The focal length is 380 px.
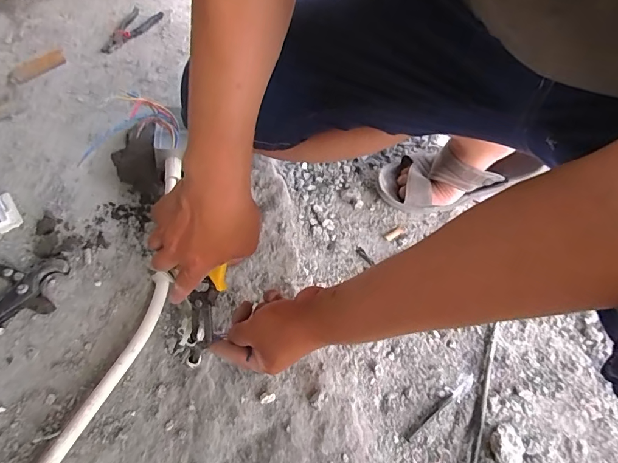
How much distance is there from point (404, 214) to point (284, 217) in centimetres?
19.2

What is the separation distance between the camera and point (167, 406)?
39.8cm

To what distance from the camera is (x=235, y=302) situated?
0.479m

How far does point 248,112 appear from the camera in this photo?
0.304 m

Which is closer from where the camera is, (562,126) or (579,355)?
(562,126)

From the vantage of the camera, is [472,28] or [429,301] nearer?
[429,301]

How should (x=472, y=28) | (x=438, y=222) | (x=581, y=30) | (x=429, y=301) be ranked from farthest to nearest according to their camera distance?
(x=438, y=222) > (x=472, y=28) > (x=429, y=301) > (x=581, y=30)

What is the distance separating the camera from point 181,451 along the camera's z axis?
1.229ft

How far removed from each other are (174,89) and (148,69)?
0.102m

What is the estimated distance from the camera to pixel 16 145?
24.57 inches

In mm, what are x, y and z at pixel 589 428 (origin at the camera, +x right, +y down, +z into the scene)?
(302, 215, 440)

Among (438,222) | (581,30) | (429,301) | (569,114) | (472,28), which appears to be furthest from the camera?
(438,222)

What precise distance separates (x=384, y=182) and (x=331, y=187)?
0.084 meters

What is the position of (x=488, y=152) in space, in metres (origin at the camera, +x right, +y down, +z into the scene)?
(0.247, -0.110, 0.552)

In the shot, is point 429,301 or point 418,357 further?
point 418,357

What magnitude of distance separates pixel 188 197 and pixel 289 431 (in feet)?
0.867

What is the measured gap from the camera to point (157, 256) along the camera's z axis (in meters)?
0.365

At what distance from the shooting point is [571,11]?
0.192 m

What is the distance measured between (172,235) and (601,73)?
0.316 metres

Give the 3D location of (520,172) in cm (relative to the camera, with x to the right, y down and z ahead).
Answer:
(30.6, -8.6, 58.2)

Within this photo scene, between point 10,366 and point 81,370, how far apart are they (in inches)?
3.27

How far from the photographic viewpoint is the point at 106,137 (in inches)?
25.86

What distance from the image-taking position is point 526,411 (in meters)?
0.439
